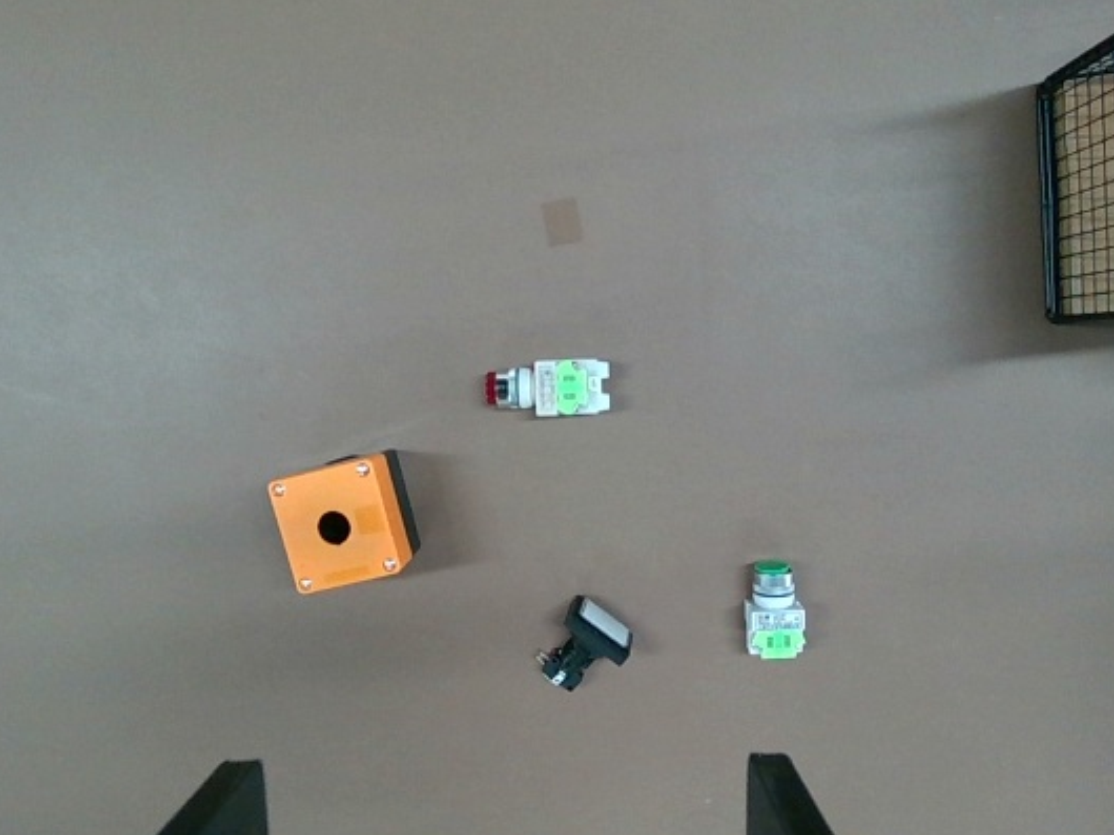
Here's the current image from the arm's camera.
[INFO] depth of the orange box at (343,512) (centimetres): 52.0
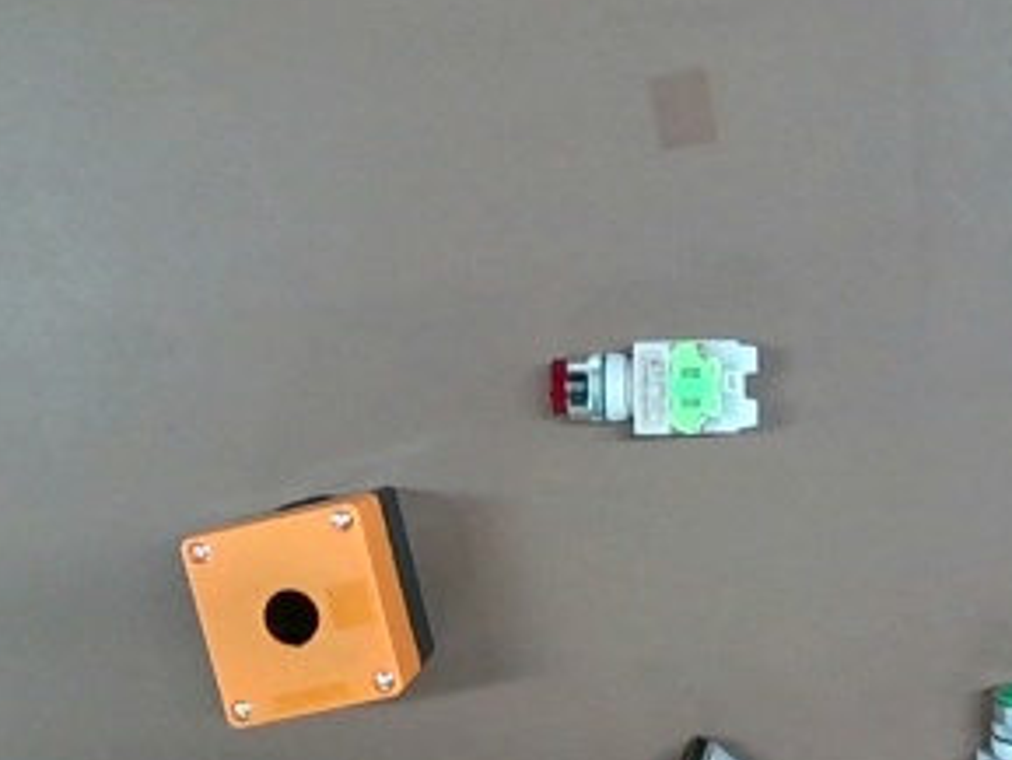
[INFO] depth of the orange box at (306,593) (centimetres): 52.1
